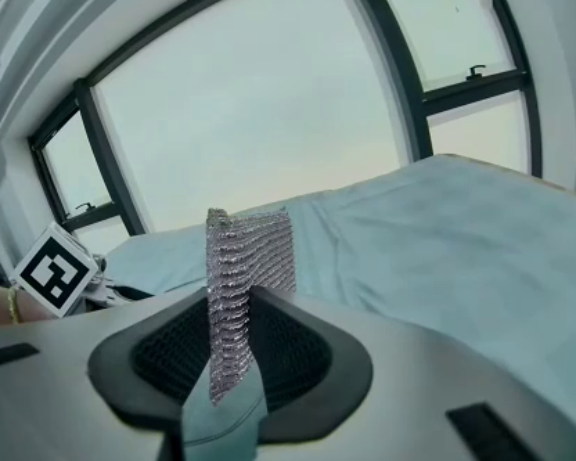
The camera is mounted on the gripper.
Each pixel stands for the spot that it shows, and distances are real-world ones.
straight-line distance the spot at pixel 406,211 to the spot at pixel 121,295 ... 50.3 centimetres
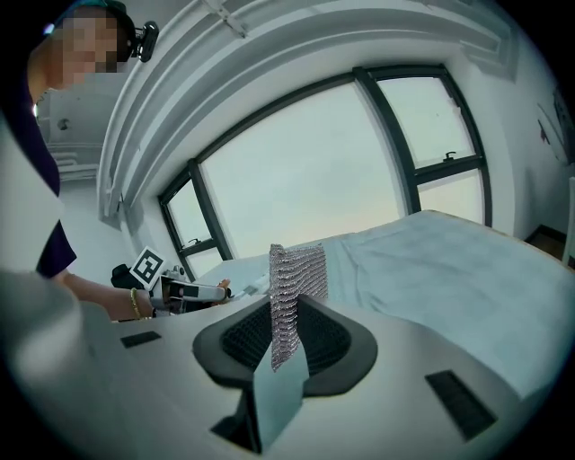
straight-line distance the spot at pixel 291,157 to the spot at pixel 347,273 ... 92.6 centimetres
